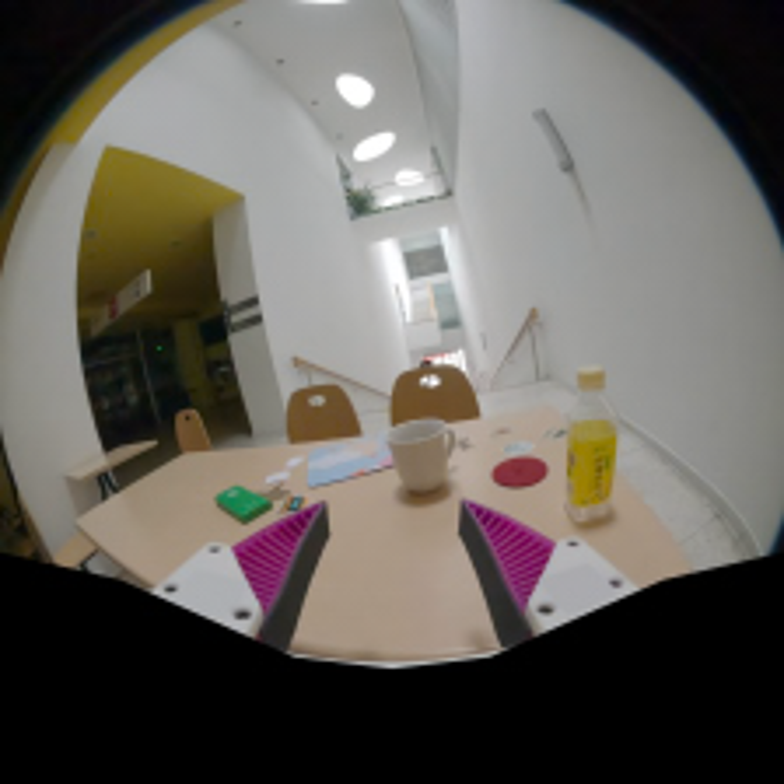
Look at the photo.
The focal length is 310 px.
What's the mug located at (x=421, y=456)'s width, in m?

That'd be about 0.083 metres.

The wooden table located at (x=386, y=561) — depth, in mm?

That's 308 millimetres.

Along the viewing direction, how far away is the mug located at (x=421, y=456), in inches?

I'd say 16.5 inches.

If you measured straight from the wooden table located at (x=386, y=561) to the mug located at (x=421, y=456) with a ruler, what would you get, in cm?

Roughly 15.7 centimetres in a straight line.

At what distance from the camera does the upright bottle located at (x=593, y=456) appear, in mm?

About 261 millimetres from the camera.

